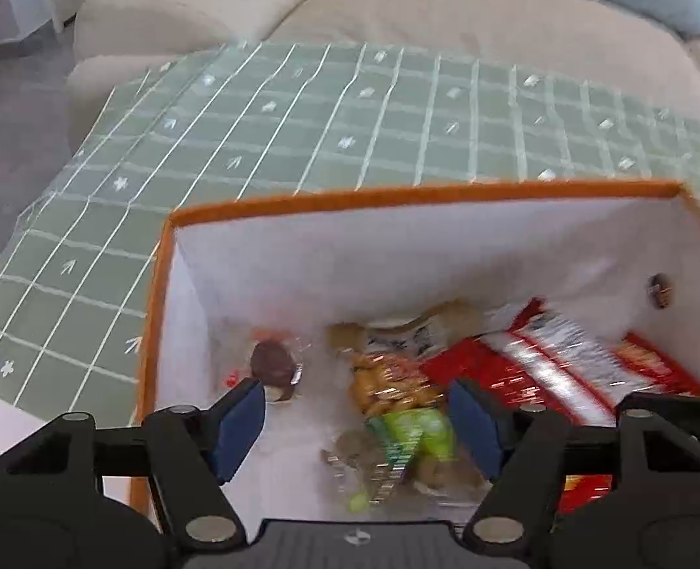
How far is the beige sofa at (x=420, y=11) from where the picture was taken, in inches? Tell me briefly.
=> Looking through the camera, the beige sofa at (x=420, y=11) is about 25.6 inches away.
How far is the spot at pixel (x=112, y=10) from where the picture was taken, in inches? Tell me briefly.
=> Looking through the camera, the spot at pixel (x=112, y=10) is about 23.4 inches away.
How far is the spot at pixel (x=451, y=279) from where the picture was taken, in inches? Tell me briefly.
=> Looking through the camera, the spot at pixel (x=451, y=279) is about 11.3 inches away.
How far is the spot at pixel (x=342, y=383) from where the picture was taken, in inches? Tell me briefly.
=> Looking through the camera, the spot at pixel (x=342, y=383) is about 11.5 inches away.
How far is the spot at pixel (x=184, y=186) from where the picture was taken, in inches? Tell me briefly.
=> Looking through the camera, the spot at pixel (x=184, y=186) is about 16.1 inches away.
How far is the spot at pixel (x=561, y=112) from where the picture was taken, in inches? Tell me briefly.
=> Looking through the camera, the spot at pixel (x=561, y=112) is about 19.6 inches away.
